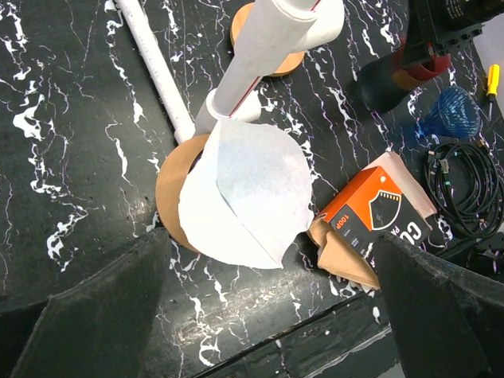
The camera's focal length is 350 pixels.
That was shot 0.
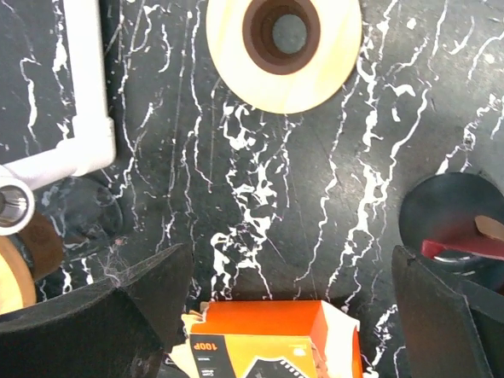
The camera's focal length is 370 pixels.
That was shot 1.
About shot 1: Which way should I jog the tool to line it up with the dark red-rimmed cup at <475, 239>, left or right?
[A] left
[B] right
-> B
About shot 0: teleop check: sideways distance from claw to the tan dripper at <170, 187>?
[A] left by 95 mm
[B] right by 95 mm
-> A
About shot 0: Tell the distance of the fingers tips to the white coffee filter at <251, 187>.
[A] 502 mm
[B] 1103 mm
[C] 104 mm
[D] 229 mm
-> C
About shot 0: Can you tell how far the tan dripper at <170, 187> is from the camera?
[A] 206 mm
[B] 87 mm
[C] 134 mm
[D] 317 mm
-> D
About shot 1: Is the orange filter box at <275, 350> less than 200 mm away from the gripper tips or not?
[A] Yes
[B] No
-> B
